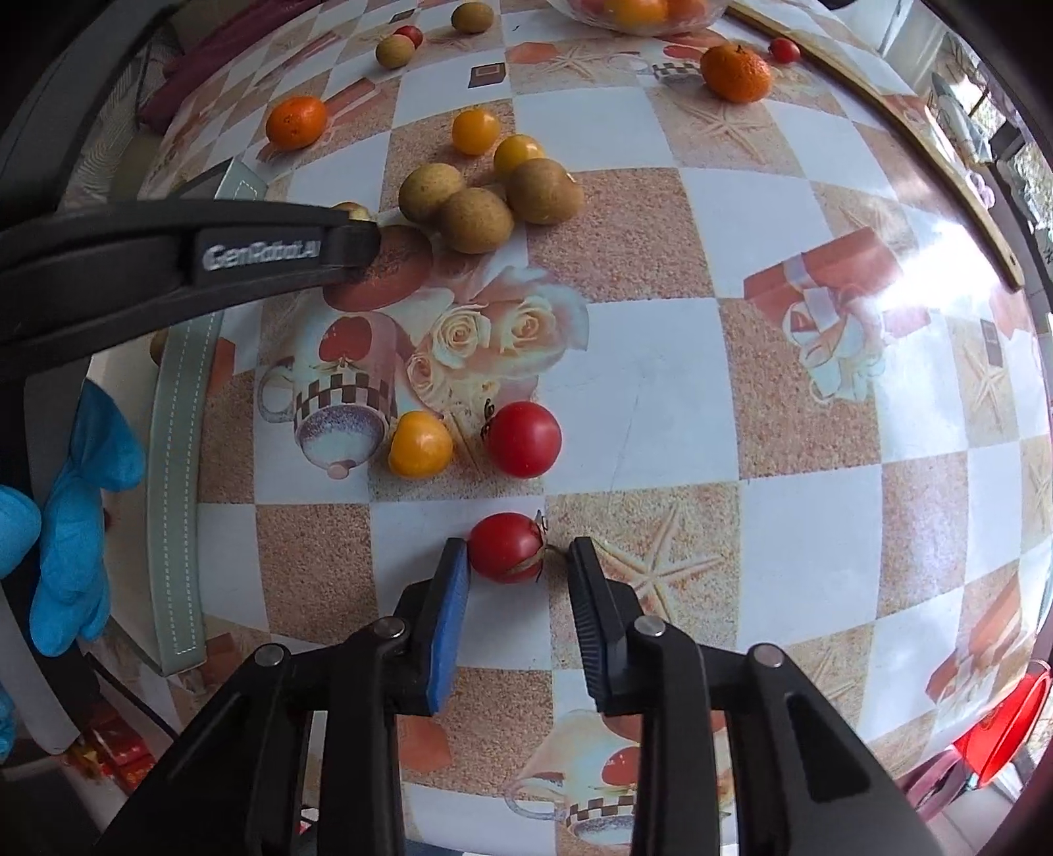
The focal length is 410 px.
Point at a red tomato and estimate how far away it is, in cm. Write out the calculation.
Pixel: (524, 438)
Endpoints: (496, 412), (550, 466)
Span in the image = √((550 - 496)² + (466 - 412)²) = 76 px
Real span ≈ 2.2 cm
Distance from the camera = focal length · real span / span in the image = 410 · 2.2 / 76 = 11.9 cm
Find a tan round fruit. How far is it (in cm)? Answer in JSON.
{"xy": [477, 221], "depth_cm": 12.2}
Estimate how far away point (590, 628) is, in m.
0.082
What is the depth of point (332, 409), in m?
0.152
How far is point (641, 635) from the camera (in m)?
0.072
